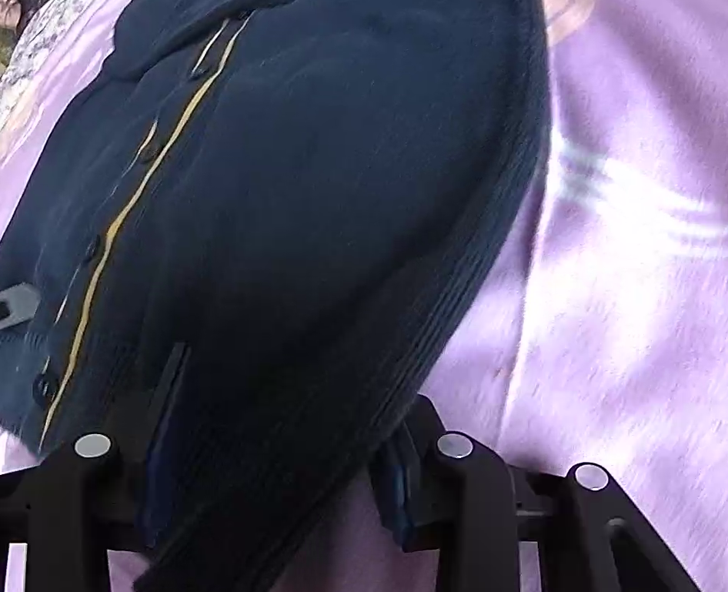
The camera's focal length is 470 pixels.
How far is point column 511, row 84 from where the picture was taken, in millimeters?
130

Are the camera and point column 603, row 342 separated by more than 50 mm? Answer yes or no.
yes

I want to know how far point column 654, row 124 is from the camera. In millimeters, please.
105

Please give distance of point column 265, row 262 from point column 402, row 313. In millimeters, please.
49

